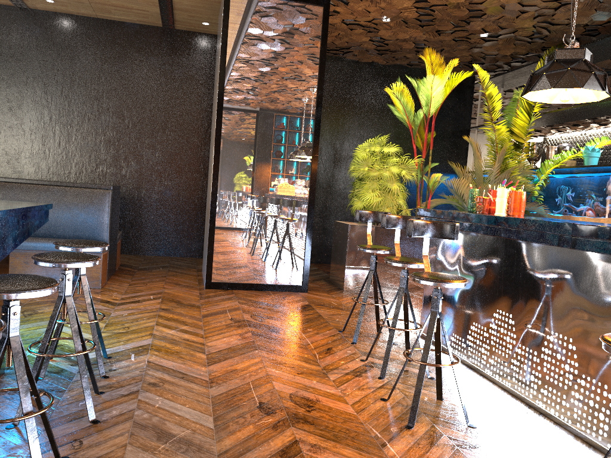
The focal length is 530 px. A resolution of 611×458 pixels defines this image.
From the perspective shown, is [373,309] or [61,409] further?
[373,309]

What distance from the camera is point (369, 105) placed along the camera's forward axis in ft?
30.9

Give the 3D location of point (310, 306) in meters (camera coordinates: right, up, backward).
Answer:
(0.06, -0.84, -5.77)

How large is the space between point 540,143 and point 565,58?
4.96 m

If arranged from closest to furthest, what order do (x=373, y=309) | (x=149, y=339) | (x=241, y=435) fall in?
(x=241, y=435)
(x=149, y=339)
(x=373, y=309)

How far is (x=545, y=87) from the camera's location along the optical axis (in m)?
3.71

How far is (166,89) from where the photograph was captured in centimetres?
864

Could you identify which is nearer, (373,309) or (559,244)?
(559,244)

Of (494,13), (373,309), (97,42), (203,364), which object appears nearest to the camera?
(203,364)

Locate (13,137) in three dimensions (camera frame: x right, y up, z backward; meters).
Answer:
(-4.53, 1.42, -8.20)

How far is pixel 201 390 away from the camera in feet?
10.3

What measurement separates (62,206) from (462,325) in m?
4.50

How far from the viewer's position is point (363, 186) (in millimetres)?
6999

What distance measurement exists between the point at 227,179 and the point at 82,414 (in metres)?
3.87

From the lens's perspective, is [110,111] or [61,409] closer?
[61,409]

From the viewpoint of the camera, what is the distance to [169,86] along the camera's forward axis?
340 inches

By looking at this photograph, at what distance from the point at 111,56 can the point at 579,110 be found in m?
6.99

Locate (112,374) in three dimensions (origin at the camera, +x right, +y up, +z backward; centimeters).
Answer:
(-120, -91, -329)

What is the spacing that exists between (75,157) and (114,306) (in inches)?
168

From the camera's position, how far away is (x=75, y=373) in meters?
3.26

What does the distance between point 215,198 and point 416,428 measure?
4022mm

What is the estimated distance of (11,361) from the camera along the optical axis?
1.99 m

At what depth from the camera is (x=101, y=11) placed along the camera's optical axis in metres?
8.01
